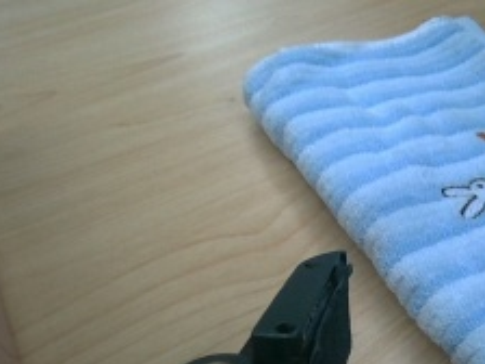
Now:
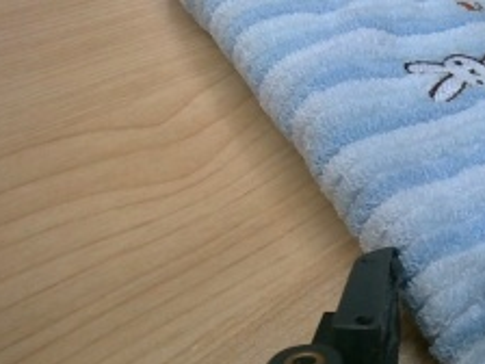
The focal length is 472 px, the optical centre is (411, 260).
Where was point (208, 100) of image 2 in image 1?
[293, 212]
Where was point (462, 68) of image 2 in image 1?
[483, 190]
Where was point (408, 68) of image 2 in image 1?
[444, 192]
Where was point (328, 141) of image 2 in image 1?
[392, 253]
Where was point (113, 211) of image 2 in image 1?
[234, 299]
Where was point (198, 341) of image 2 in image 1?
out of view
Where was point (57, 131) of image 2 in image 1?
[187, 238]
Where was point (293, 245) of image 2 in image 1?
[364, 324]
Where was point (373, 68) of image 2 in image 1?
[419, 193]
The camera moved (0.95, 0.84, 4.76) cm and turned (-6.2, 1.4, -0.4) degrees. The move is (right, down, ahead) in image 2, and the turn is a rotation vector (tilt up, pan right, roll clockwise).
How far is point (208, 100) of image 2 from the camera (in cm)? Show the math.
Same point in image 1: (293, 212)
Lens distortion: small
With the camera's turn undone = (293, 212) rotated by (6.2, -1.4, 0.4) degrees = (279, 158)
Shift in x = 279 - 208 = 71 px
Pixels from centre = 279 - 411 = -132 px
Depth = (focal length * move right - pixels from centre * move ahead) / shift = (472 * 0.95 - (-132) * 4.76) / 71 = (448.4 - (-628.32)) / 71 = 1076.72 / 71 = 15.2 cm
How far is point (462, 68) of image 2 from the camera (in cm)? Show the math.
Same point in image 1: (483, 190)
Lens distortion: small
With the camera's turn undone = (483, 190) rotated by (6.2, -1.4, 0.4) degrees = (473, 138)
Shift in y = 138 - 68 = 70 px
Pixels from centre = 138 - 260 = -122 px
Depth = (focal length * move down - pixels from centre * move ahead) / shift = (472 * 0.84 - (-122) * 4.76) / 70 = (396.48 - (-580.72)) / 70 = 977.2 / 70 = 14.0 cm
